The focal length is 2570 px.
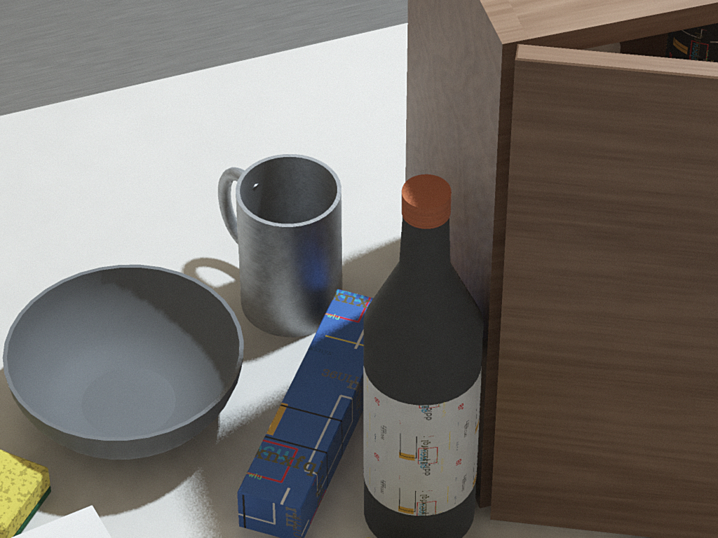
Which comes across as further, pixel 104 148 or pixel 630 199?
pixel 104 148

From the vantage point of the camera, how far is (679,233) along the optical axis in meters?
1.53

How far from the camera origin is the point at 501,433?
1683 mm

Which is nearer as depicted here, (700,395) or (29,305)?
(700,395)

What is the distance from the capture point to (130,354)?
6.076 feet

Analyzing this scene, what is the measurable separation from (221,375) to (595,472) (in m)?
0.29

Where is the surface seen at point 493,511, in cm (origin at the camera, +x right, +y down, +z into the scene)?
(9.1, 16.4, 174.1)

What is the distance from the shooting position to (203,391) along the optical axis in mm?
1820

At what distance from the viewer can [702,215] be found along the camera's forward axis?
1519 millimetres

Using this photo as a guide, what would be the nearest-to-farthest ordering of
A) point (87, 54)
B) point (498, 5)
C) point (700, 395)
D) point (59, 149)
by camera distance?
point (498, 5), point (700, 395), point (59, 149), point (87, 54)

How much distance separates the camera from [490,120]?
4.993 feet

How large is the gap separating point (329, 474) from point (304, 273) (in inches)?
5.97

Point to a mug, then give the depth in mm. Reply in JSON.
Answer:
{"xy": [285, 255], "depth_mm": 1812}

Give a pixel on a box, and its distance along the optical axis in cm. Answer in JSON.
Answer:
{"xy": [309, 426], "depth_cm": 176.1}

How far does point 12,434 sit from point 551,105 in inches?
20.80

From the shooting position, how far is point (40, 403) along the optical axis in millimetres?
1802

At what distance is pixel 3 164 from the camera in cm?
200.2

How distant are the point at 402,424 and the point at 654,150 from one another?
269 mm

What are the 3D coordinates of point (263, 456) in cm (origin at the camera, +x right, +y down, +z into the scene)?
(-6.5, 12.7, 174.2)
